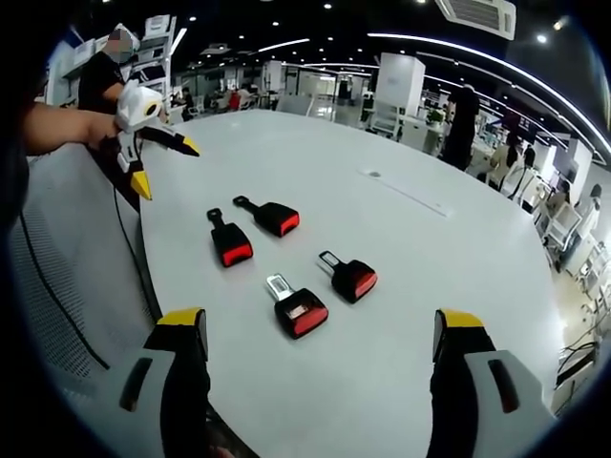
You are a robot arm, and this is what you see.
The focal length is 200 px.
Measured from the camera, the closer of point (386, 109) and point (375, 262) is point (375, 262).
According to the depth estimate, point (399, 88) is 317.5 cm from the camera.
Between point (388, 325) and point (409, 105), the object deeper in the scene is point (409, 105).
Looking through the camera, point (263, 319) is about 23.2 cm away.
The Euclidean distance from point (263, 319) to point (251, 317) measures 1.6 cm.
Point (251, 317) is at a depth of 23.1 cm.
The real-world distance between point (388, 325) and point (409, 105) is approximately 444.8 cm.
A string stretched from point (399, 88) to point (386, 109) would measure 79.7 cm.
